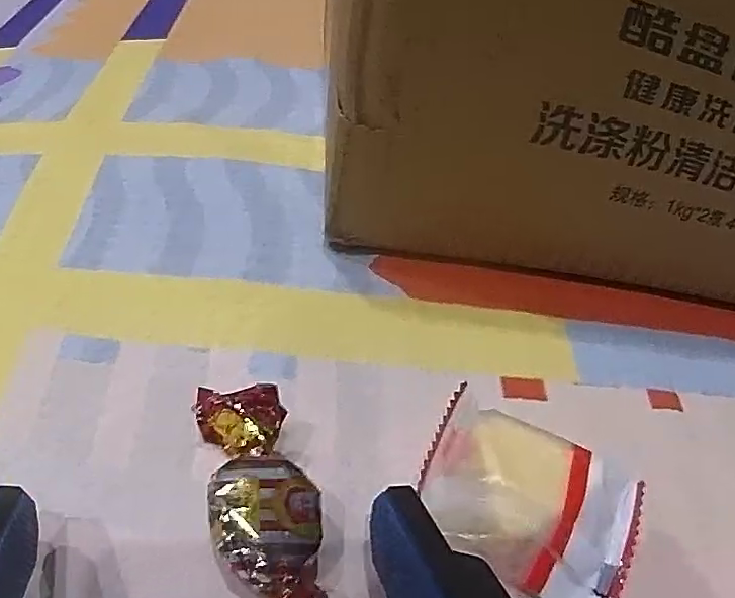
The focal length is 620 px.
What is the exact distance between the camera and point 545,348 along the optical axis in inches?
6.90

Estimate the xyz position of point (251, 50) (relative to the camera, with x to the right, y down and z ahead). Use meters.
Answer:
(-0.052, -0.124, 0.289)

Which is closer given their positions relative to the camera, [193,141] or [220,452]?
[220,452]

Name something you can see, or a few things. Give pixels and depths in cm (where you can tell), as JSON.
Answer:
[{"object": "clear packet", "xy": [525, 509]}, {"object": "foil candy", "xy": [267, 523], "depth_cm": 11.0}]

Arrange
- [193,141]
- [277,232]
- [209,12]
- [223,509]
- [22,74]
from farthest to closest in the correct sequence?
1. [209,12]
2. [22,74]
3. [193,141]
4. [277,232]
5. [223,509]

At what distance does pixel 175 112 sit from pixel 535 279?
0.153 metres

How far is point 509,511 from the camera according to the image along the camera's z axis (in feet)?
0.415

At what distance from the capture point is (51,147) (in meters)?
0.209

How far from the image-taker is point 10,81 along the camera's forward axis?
247 mm

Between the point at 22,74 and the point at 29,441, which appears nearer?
the point at 29,441

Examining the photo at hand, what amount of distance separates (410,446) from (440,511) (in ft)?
0.070

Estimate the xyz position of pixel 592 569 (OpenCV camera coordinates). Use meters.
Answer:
(0.056, 0.060, 0.129)

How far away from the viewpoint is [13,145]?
20.7 cm

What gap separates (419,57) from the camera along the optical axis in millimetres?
140

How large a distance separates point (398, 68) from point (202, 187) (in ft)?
0.293

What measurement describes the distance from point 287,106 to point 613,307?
149 millimetres

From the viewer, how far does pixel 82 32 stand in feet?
0.963

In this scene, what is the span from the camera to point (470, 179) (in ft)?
0.548
